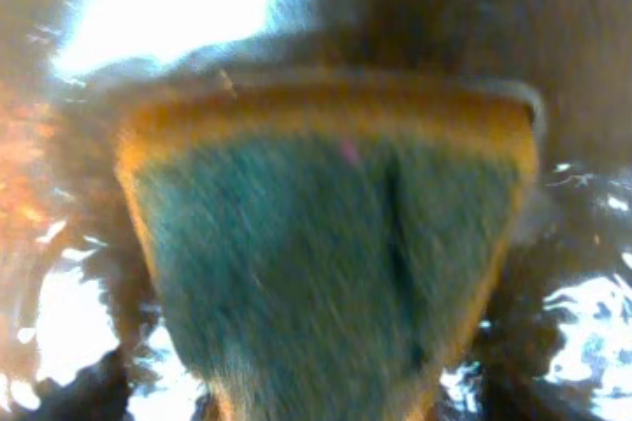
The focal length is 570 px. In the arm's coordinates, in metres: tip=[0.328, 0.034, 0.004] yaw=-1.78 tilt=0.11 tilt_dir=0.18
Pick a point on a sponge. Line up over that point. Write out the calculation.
Sponge: pixel (325, 264)
Spot straight below the gripper: (301, 373)
Gap right in the image ≈ 0.004 m
Gap up in the image ≈ 0.028 m
Image right, in the arm's axes = (cos(yaw), sin(yaw)) = (cos(-1.78), sin(-1.78)) = (-0.208, -0.978)
Image up, in the arm's axes = (-sin(yaw), cos(yaw)) = (0.978, -0.208)
Move = gap right * image right + gap up * image up = 0.004 * (-0.208, -0.978) + 0.028 * (0.978, -0.208) = (0.027, -0.010) m
Target = tip + move = (0.328, 0.034) + (0.027, -0.010) = (0.355, 0.024) m
Distance to move = sqrt(0.027^2 + (-0.010)^2) = 0.029 m
Already lined up (within 0.02 m)? 0.029 >= 0.02, so no
